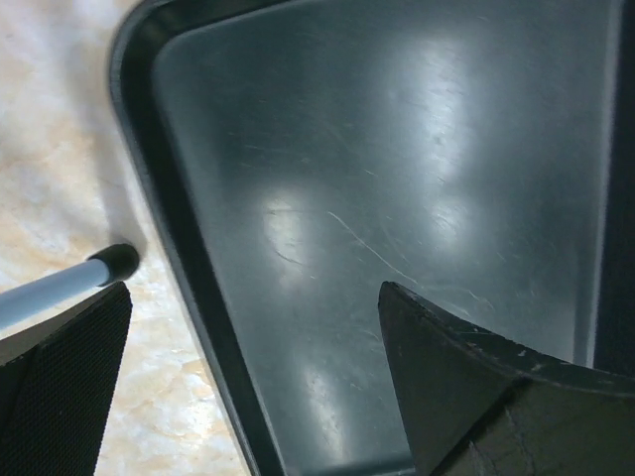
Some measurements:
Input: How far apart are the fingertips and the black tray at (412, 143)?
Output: ~12.1 cm
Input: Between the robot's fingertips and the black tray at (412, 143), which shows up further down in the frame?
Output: the robot's fingertips
